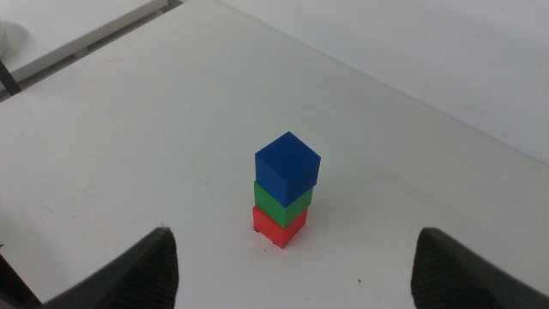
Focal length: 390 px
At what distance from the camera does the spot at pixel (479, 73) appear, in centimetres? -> 56.5 centimetres.
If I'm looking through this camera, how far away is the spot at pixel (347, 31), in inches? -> 26.3 inches.
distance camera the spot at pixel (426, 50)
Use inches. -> 23.4 inches.
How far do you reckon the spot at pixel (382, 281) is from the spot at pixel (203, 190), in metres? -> 0.263 metres.
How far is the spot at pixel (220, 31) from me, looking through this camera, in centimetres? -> 76.4 centimetres.
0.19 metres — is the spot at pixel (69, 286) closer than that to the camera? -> No.
